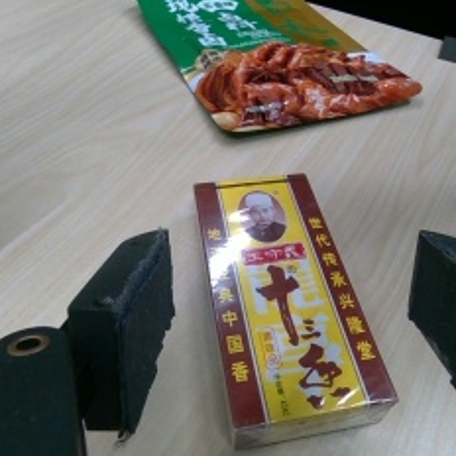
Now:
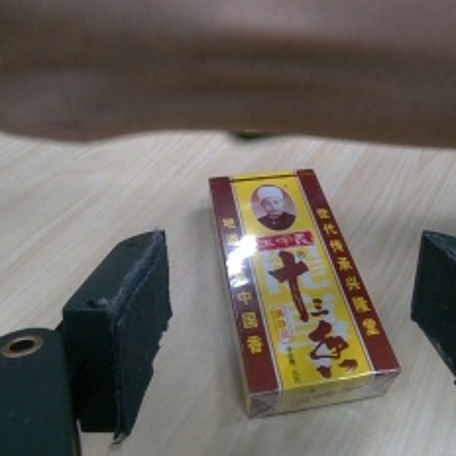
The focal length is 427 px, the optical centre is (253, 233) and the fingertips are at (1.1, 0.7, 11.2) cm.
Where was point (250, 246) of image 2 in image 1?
[237, 260]
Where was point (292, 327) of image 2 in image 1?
[281, 351]
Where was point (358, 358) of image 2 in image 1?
[352, 386]
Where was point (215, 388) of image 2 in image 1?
[198, 415]
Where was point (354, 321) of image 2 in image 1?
[348, 344]
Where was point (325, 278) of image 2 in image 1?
[317, 295]
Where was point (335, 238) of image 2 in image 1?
[328, 251]
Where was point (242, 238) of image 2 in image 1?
[228, 252]
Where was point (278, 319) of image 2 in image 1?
[265, 342]
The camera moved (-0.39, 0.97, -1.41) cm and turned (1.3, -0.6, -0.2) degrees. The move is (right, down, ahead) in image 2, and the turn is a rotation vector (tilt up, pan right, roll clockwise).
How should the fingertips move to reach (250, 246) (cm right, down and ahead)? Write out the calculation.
In image 1: (237, 260)
Lens distortion: small
Corrected for the turn = (237, 260) rotated by (-1.3, 0.6, 0.2) degrees = (241, 270)
Shift in y = 270 - 246 = 24 px
Pixels from centre = 270 - 233 = 37 px
Depth = (focal length * move down - pixels from centre * move ahead) / shift = (427 * 0.97 - 37 * (-1.41)) / 24 = (414.19 - (-52.17)) / 24 = 466.36 / 24 = 19.4 cm
Right of the camera = (x - centre x) * depth / focal length = (250 - 253) * 19.4 / 427 = -0.1 cm
Down from the camera = (y - centre y) * depth / focal length = (246 - 233) * 19.4 / 427 = 0.6 cm
Offset = (right, down, depth) - fingertips = (-0.1, 0.6, 19.4) - (1.1, 0.7, 11.2) = (-1.2, -0.1, 8.2) cm
Is that point where the fingertips would close? no
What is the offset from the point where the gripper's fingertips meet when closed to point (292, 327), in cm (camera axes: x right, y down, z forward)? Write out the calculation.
In image 1: (281, 351)
Lens distortion: small
Corrected for the turn = (281, 351) rotated by (-1.3, 0.6, 0.2) degrees = (285, 362)
Shift in y = 362 - 327 = 35 px
Pixels from centre = 362 - 233 = 129 px
Depth = (focal length * move down - pixels from centre * move ahead) / shift = (427 * 0.97 - 129 * (-1.41)) / 35 = (414.19 - (-181.89)) / 35 = 596.08 / 35 = 17.0 cm
Right of the camera = (x - centre x) * depth / focal length = (292 - 253) * 17.0 / 427 = 1.6 cm
Down from the camera = (y - centre y) * depth / focal length = (327 - 233) * 17.0 / 427 = 3.7 cm
Offset = (right, down, depth) - fingertips = (1.6, 3.7, 17.0) - (1.1, 0.7, 11.2) = (0.5, 3.0, 5.8) cm
Is that point where the fingertips would close? no
